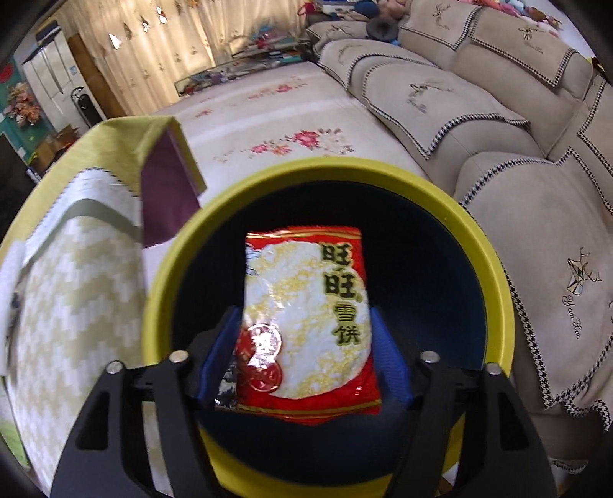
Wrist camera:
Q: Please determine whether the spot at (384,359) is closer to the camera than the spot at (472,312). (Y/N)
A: Y
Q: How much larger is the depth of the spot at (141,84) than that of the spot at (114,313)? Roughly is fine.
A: 1440 mm
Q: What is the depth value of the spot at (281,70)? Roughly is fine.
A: 1557 mm
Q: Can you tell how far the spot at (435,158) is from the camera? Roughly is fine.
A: 615 mm
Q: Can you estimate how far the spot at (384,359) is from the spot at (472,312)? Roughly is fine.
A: 90 mm
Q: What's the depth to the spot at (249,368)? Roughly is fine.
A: 92 mm
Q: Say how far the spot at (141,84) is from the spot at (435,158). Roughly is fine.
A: 2771 mm
